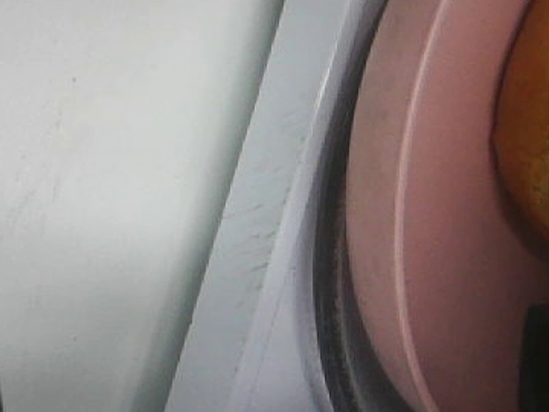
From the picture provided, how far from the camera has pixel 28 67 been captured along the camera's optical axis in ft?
0.680

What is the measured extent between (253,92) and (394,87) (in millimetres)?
84

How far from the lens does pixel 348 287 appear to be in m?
0.225

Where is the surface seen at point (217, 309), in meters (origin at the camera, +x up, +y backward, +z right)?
(-0.028, -0.210, -0.016)

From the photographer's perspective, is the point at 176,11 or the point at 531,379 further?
the point at 176,11

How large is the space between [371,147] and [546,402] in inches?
3.57

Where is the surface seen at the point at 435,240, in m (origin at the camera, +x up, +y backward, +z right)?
(-0.011, -0.249, 0.052)

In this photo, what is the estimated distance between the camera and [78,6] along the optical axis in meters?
0.213

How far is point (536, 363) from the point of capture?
0.116m

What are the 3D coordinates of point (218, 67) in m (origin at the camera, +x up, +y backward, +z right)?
(0.045, -0.247, -0.018)

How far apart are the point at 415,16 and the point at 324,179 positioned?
0.176 feet

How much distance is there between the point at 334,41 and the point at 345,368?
97mm

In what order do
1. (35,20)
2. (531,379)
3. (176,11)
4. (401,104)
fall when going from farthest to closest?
(176,11)
(35,20)
(401,104)
(531,379)

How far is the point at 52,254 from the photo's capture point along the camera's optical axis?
0.730 ft

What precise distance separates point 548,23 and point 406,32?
0.077 m

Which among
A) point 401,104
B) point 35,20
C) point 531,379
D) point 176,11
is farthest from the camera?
point 176,11

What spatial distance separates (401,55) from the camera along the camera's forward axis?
18.2 cm

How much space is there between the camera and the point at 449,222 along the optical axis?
0.826ft

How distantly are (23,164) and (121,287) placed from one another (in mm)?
52

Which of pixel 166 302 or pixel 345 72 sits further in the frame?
pixel 166 302

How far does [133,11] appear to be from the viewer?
224mm

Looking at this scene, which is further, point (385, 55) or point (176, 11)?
point (176, 11)

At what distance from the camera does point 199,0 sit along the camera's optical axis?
0.778 ft
